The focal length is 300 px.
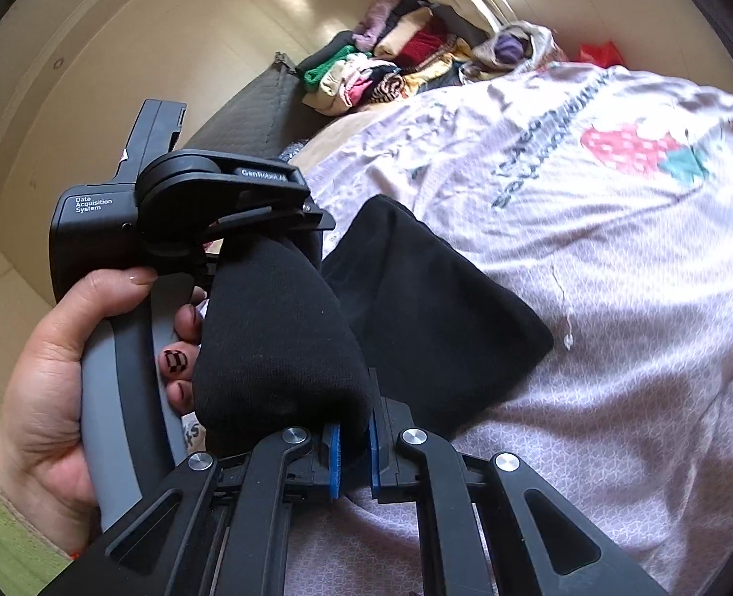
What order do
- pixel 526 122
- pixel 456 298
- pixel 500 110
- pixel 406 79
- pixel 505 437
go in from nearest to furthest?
pixel 505 437, pixel 456 298, pixel 526 122, pixel 500 110, pixel 406 79

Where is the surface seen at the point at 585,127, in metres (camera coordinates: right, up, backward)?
(0.193, 0.149, -0.180)

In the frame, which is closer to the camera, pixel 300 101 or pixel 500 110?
pixel 500 110

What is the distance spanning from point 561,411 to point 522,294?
6.2 cm

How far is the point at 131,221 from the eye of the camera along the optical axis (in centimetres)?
9.5

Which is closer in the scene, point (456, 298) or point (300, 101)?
point (456, 298)

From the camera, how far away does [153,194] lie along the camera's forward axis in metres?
0.089

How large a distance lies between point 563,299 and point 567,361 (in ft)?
0.097

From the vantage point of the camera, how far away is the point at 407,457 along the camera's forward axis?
0.233 feet

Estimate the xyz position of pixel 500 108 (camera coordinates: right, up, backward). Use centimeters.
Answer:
(17.1, 23.7, -29.8)

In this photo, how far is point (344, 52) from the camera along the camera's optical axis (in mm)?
1215

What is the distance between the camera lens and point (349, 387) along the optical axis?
0.086m

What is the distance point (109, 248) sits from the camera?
0.307ft

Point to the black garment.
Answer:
(435, 314)

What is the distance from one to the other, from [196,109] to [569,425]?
2.436m

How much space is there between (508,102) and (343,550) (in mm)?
448

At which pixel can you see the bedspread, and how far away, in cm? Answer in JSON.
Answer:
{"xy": [602, 323], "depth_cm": 9.8}

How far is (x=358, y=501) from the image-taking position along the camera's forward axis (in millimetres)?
119

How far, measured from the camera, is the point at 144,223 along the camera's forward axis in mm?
97
